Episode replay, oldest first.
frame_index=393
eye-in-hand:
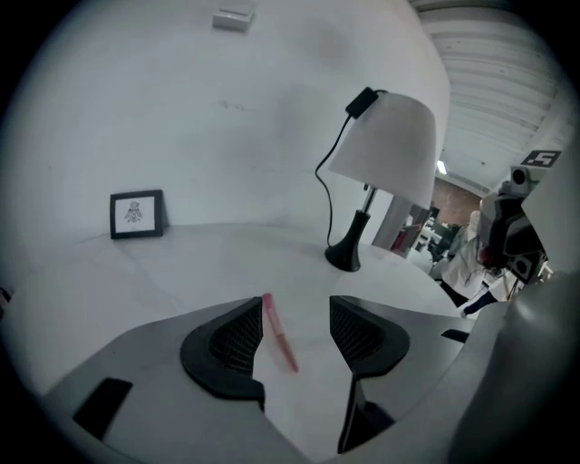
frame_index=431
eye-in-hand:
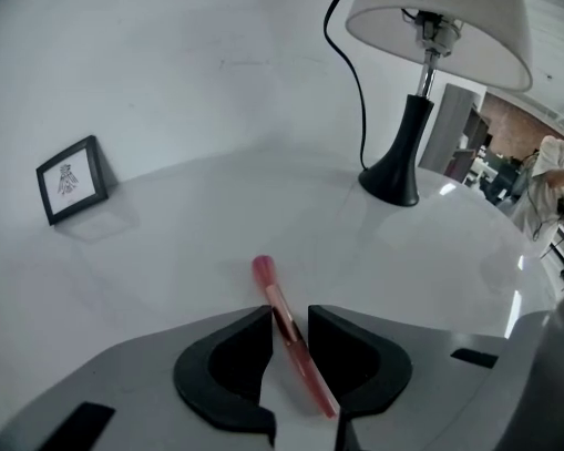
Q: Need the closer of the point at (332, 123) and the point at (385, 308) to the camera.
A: the point at (385, 308)
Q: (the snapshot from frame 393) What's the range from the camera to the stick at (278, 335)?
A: 157 millimetres
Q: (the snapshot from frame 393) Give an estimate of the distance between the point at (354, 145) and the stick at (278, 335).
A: 311 millimetres
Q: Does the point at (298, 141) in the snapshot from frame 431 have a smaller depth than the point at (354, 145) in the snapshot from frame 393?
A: no
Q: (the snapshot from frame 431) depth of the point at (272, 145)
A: 335 millimetres
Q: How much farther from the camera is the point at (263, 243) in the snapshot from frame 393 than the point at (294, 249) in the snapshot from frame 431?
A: 191 millimetres
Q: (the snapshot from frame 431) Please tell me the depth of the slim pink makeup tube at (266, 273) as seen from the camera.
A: 126 millimetres
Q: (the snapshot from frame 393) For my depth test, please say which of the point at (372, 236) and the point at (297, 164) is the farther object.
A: the point at (372, 236)
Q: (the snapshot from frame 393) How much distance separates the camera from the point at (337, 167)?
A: 221 millimetres
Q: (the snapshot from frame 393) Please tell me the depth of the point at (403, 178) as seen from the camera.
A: 161 millimetres
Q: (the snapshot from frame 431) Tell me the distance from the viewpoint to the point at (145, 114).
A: 199 millimetres
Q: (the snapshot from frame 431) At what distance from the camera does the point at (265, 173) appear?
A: 249 millimetres
